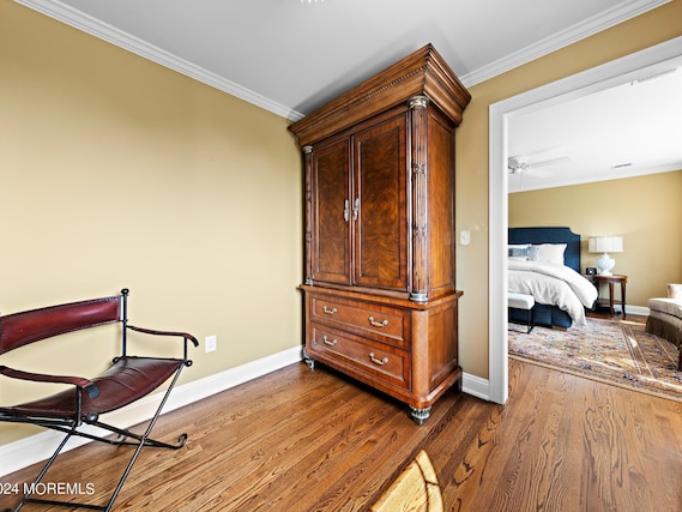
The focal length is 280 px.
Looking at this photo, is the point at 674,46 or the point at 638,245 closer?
the point at 674,46

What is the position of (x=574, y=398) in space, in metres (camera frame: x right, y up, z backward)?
(1.70, -1.03, -1.95)

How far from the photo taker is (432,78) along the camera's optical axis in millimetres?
1721

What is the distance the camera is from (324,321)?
2.46 meters

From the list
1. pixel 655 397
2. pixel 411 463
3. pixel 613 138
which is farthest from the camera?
pixel 613 138

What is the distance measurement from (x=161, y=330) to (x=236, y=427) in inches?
32.4

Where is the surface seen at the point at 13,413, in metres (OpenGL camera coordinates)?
(-1.27, -0.61, -1.19)

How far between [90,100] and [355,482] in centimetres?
253

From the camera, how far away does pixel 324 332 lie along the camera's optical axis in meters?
2.45

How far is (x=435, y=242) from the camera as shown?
188 centimetres

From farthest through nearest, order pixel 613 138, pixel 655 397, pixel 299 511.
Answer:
pixel 613 138 → pixel 655 397 → pixel 299 511

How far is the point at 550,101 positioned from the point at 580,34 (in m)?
0.36

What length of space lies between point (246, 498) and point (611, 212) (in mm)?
6448

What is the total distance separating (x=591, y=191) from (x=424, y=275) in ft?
17.2

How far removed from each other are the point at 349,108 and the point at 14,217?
2.01 m

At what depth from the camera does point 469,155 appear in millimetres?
2049

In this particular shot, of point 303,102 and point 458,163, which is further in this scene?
point 303,102

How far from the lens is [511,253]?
5.37m

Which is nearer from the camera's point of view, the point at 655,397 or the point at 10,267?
the point at 10,267

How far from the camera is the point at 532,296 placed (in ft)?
11.6

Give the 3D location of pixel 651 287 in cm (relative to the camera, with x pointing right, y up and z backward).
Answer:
(512, -52, -435)

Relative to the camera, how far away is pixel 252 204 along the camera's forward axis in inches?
96.7

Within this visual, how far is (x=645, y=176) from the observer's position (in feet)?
14.3
